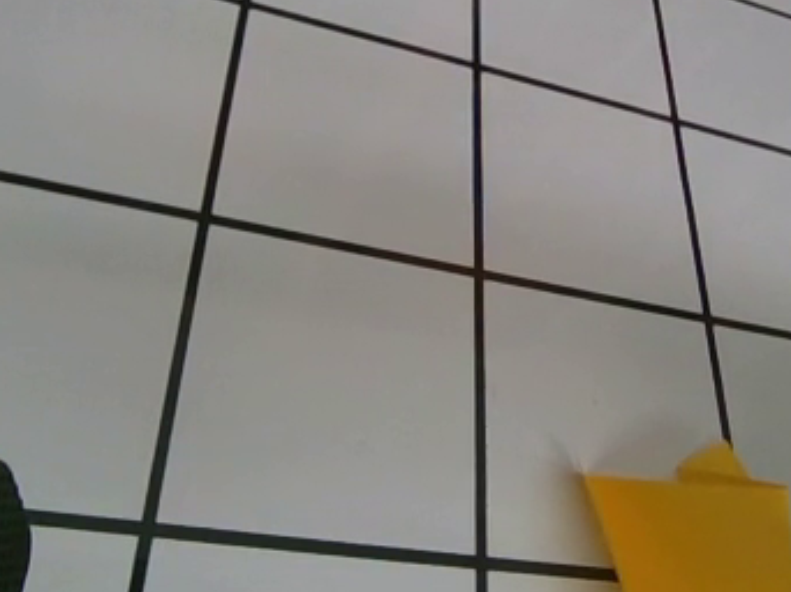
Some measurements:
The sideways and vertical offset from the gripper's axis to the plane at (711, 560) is 7.9 centimetres to the right and 16.3 centimetres down.
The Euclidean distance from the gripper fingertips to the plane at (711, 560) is 22.4 centimetres.
